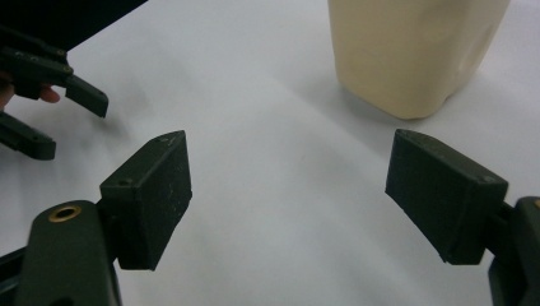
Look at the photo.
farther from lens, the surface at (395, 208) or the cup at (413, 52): the surface at (395, 208)
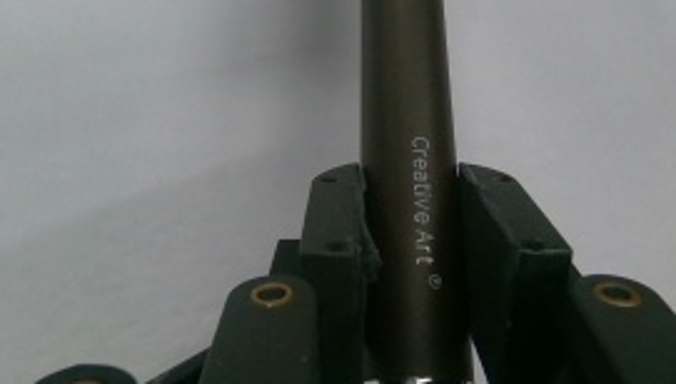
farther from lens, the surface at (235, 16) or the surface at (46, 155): the surface at (235, 16)
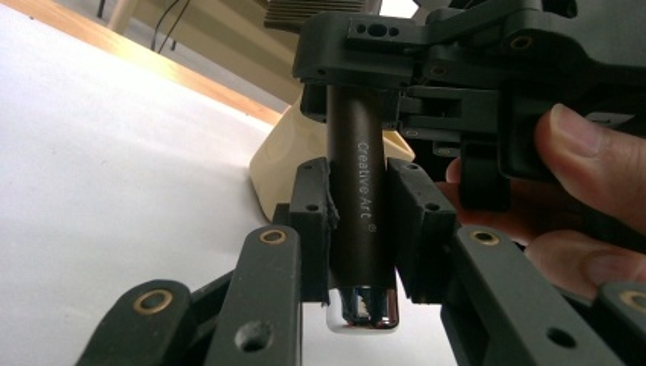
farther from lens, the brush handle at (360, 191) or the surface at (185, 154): the surface at (185, 154)
